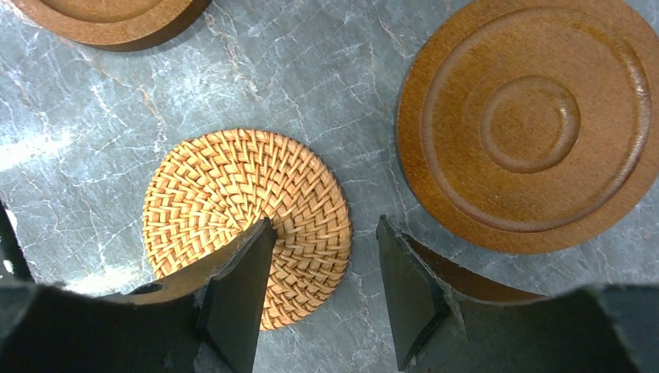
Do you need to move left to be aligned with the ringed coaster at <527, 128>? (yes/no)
no
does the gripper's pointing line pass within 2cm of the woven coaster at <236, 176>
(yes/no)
no
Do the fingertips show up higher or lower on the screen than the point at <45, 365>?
higher
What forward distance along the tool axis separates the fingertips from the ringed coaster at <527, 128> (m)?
0.029m
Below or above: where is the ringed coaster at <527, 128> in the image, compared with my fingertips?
above
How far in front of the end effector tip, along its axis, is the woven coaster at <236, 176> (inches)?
0.8in
